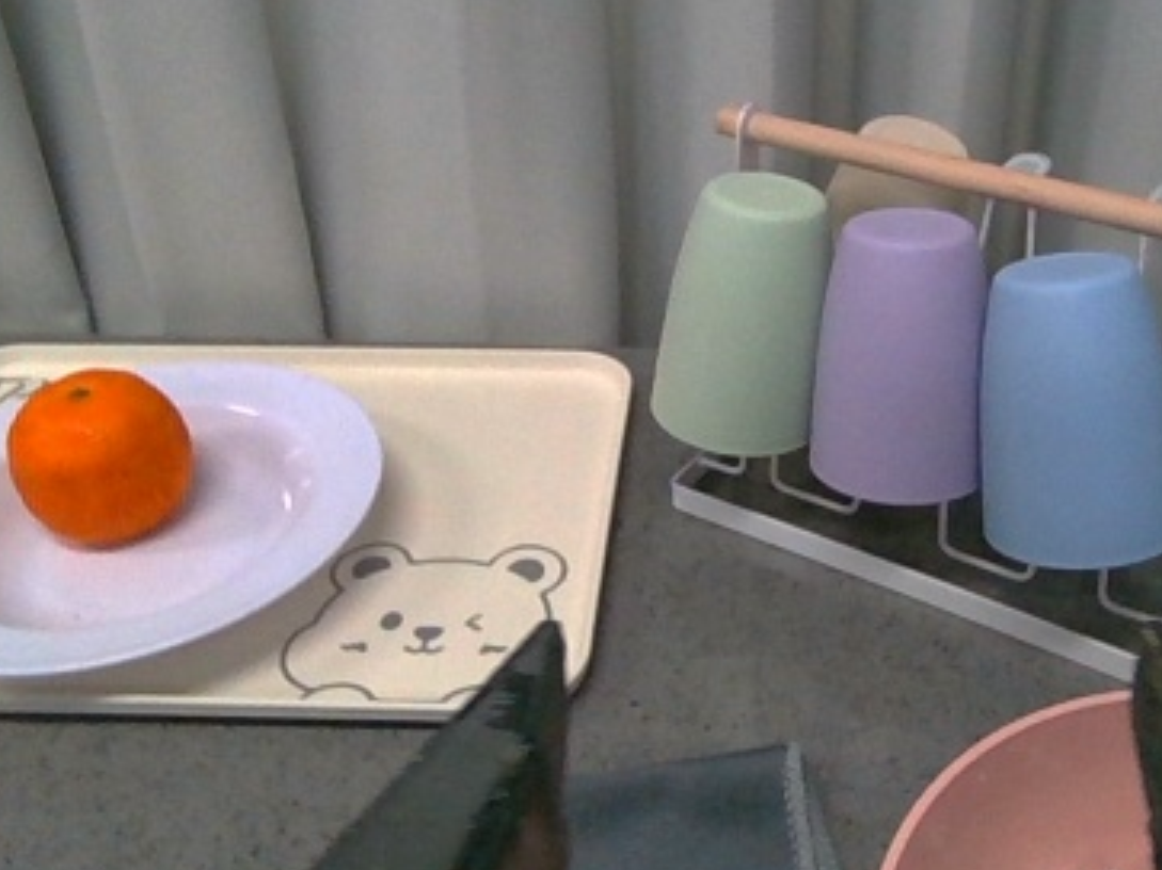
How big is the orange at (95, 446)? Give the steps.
True span ~ 8.0 cm
Edge pixels: (61, 377), (140, 535)
Span in pixels = sqrt((140 - 61)**2 + (535 - 377)**2) = 177 px
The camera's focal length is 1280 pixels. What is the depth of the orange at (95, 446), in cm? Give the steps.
Distance = focal length * true span / span in pixels = 1280 * 8.0 / 177 = 57.9 cm
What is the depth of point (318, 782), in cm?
46.9
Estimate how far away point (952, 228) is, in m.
0.497
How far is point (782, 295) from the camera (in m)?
0.522
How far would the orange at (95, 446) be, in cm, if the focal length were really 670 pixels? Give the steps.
Distance = focal length * true span / span in pixels = 670 * 8.0 / 177 = 30.3 cm
